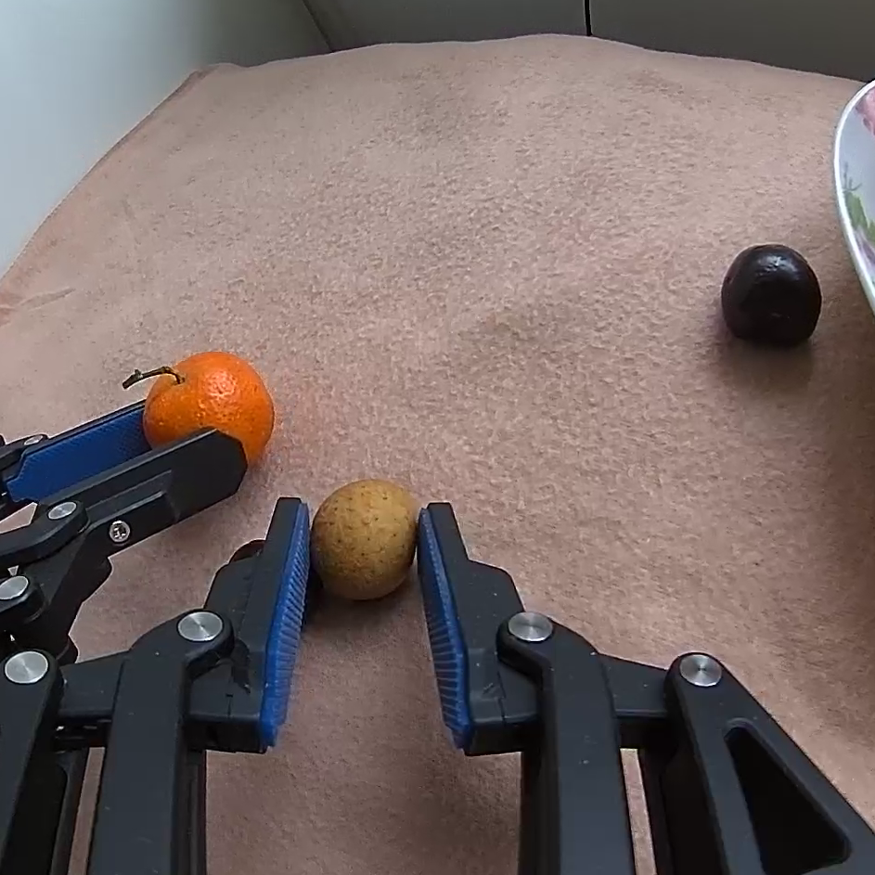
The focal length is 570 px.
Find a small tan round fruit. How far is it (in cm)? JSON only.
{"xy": [363, 540], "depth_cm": 11.8}
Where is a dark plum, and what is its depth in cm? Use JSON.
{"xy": [771, 296], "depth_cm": 10.8}
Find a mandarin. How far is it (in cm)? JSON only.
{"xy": [212, 412], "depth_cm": 14.6}
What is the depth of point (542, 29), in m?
0.346
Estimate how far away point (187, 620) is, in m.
0.079
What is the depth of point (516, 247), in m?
0.171
